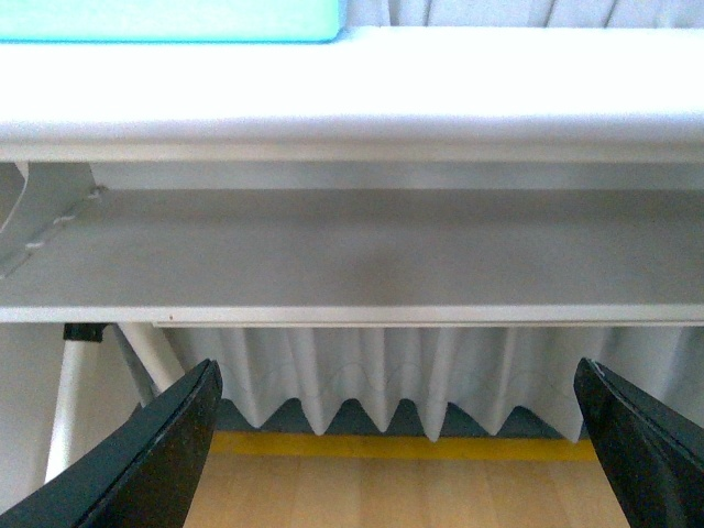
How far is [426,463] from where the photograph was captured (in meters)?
0.819

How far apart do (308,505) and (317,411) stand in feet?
0.546

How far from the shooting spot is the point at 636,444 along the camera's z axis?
0.080 metres

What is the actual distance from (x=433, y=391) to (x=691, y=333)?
52.3cm

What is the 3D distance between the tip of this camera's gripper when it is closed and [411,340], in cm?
79.5

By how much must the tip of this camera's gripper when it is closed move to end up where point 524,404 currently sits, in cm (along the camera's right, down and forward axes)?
(33.0, 24.2, 75.7)

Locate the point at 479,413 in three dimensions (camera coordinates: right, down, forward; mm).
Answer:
(251, 281, 861)

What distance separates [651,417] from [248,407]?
86.3 centimetres

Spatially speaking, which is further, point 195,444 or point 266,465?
point 266,465

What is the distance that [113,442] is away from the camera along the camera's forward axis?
72 millimetres

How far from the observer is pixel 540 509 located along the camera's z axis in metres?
0.757

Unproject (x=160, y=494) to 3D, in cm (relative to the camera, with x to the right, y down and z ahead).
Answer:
(-3.3, 3.9, 7.5)

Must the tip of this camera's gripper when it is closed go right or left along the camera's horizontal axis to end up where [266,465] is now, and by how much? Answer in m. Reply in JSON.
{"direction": "left", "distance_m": 0.168}

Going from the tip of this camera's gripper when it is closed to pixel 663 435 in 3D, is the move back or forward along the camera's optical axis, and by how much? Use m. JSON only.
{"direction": "back", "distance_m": 0.028}

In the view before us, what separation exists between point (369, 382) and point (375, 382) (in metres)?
0.022

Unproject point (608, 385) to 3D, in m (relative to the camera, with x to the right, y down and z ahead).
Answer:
(0.052, 0.023, 0.087)

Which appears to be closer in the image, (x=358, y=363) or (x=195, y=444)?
(x=195, y=444)

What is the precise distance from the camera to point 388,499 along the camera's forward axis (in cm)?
78.2

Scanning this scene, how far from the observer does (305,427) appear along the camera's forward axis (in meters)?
0.871

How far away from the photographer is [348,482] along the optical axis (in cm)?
80.2

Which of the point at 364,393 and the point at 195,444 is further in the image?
the point at 364,393

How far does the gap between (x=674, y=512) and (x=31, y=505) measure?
0.326 feet

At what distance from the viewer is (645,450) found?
0.078 metres

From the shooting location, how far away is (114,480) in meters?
0.064
